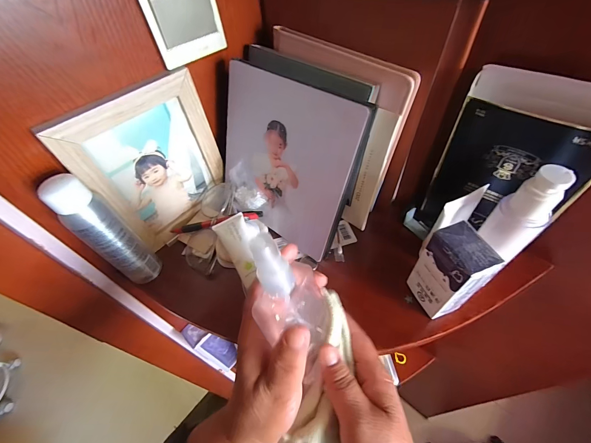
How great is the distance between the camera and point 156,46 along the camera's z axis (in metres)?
0.296

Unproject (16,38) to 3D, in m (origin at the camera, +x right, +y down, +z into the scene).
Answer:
(-0.232, -0.153, 0.227)

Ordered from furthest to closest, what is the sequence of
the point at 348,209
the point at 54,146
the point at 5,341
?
the point at 5,341, the point at 348,209, the point at 54,146

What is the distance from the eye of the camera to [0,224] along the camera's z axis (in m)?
0.281

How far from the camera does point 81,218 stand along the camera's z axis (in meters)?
0.276

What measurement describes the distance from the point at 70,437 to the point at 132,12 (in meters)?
1.627

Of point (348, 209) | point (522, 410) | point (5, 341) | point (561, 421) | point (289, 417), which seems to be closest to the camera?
point (289, 417)

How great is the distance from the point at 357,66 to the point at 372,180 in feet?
0.424

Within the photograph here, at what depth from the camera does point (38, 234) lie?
12.35 inches

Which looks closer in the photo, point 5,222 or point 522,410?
point 5,222

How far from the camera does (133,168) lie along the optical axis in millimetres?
333

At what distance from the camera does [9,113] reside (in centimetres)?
24.5

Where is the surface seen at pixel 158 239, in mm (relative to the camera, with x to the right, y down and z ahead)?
(-202, 26, 401)

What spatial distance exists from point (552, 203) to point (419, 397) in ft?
4.046

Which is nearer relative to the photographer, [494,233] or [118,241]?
[494,233]

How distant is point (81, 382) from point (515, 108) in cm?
176.8

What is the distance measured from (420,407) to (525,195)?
125.3 cm

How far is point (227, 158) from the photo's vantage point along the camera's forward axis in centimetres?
41.1

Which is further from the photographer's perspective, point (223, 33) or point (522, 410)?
point (522, 410)

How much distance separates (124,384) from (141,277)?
4.378 ft

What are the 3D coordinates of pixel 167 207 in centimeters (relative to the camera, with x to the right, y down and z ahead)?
(-18.5, -2.0, 39.4)

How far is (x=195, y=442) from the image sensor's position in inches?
8.51

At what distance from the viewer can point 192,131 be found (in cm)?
36.5
